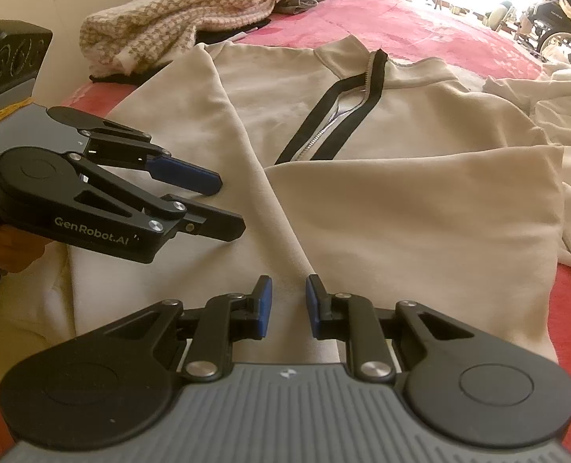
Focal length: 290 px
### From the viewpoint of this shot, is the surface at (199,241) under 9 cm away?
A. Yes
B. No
B

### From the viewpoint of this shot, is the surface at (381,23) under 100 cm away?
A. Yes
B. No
A

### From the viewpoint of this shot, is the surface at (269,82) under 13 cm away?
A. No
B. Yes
A

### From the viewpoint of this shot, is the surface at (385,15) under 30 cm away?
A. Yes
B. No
B

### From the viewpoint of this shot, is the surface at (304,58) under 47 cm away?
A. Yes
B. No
A

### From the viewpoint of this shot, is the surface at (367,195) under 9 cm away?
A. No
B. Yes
A

